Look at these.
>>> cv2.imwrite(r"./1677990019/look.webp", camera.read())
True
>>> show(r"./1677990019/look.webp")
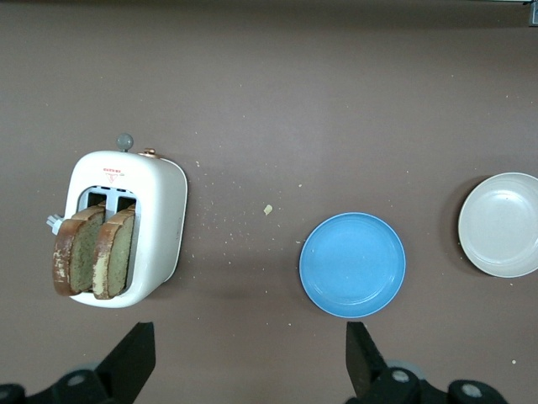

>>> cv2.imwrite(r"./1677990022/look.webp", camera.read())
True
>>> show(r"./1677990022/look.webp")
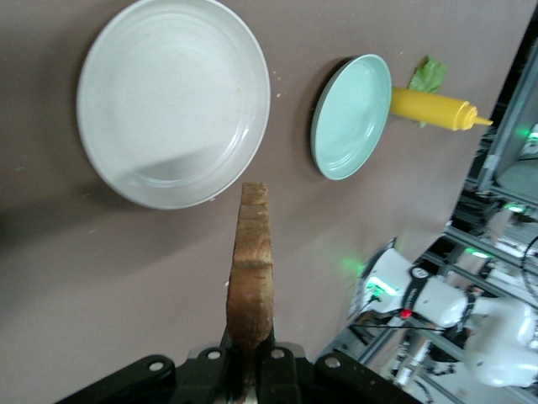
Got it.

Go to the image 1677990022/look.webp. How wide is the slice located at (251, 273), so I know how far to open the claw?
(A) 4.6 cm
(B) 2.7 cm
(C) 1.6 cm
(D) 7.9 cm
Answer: C
